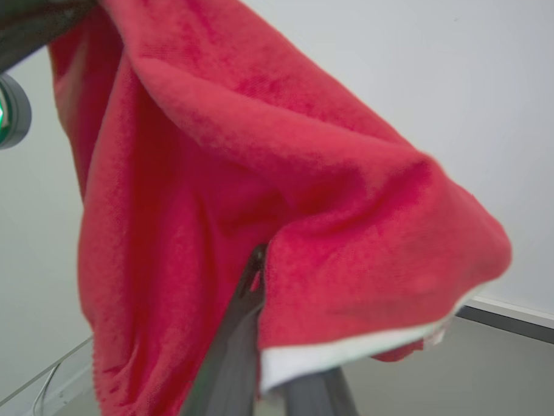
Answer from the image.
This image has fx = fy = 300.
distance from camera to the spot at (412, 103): 57.3 centimetres.
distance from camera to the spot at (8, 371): 56.8 centimetres.
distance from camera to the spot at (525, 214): 52.4 centimetres.
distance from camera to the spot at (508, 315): 60.0 centimetres.
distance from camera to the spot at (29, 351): 57.3 centimetres.
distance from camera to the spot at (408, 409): 50.1 centimetres.
